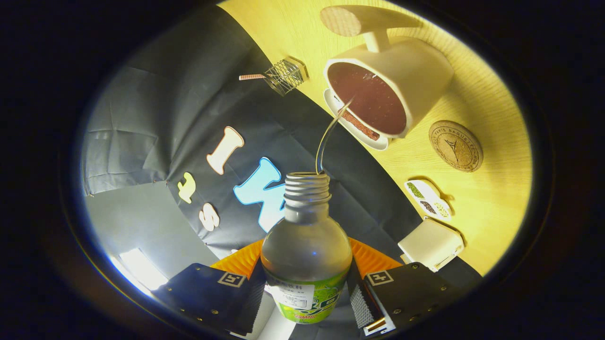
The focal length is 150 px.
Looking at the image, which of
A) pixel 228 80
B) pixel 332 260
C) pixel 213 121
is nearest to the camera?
pixel 332 260

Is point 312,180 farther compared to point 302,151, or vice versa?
point 302,151

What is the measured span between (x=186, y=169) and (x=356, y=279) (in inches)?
48.66

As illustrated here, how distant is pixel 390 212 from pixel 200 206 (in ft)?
3.748

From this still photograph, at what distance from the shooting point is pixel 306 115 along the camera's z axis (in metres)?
0.640

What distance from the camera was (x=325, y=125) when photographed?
0.621 m

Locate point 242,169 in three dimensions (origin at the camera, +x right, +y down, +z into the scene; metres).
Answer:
(-0.328, -0.040, 0.748)

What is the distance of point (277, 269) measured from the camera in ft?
0.268

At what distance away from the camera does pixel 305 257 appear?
0.264 ft

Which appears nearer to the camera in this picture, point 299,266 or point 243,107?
point 299,266

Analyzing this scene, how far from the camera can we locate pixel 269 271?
85mm

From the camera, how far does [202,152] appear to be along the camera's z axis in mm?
831

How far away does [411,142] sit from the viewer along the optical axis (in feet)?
0.747

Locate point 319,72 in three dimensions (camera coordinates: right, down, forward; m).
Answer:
(0.031, -0.284, 0.290)

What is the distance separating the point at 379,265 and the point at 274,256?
71mm

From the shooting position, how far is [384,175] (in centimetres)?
57.3

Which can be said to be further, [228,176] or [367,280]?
[228,176]

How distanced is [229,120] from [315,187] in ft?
2.874

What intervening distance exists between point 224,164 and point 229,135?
0.615ft

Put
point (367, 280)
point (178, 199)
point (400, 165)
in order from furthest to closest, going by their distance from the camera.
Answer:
1. point (178, 199)
2. point (400, 165)
3. point (367, 280)

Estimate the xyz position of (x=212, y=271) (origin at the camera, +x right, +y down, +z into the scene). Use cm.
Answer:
(-5.7, 6.6, 6.3)

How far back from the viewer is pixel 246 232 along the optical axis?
774 millimetres

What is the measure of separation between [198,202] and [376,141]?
1.123 metres
